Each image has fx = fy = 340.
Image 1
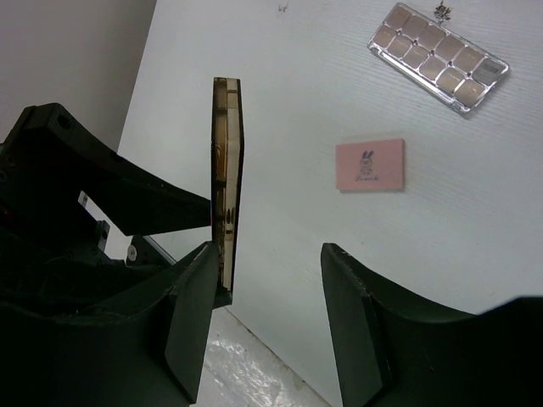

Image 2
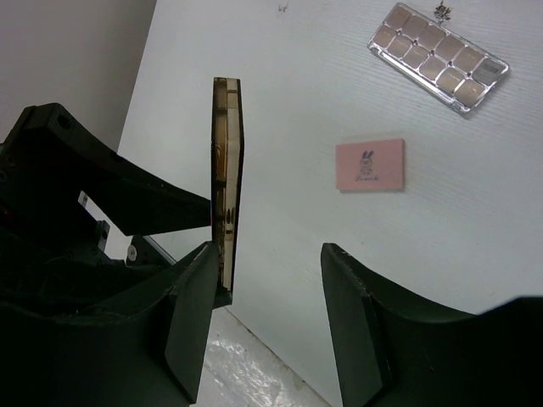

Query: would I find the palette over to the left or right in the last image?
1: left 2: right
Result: 2
